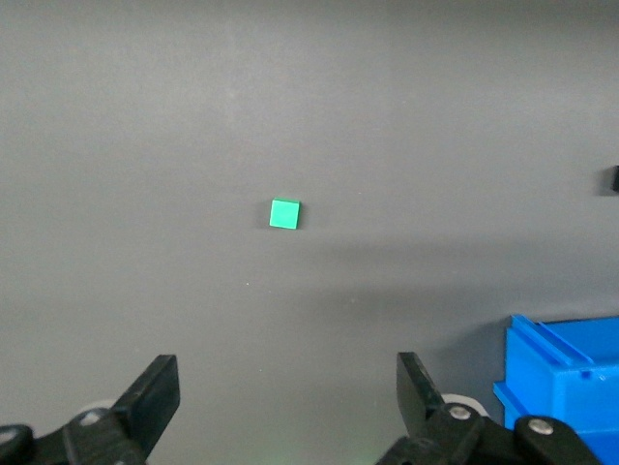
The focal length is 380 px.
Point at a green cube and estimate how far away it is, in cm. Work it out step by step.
Location: (285, 213)
Edges: (270, 211), (299, 215)
Size in the image = √((299 − 270)² + (215 − 211)²) = 29 px
True size ≈ 3.9 cm
Distance from the camera = focal length × true size ÷ size in the image = 380 × 3.9 ÷ 29 = 51.1 cm
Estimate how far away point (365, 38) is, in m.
0.49
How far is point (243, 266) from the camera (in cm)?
55.6
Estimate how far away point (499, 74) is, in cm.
50.1
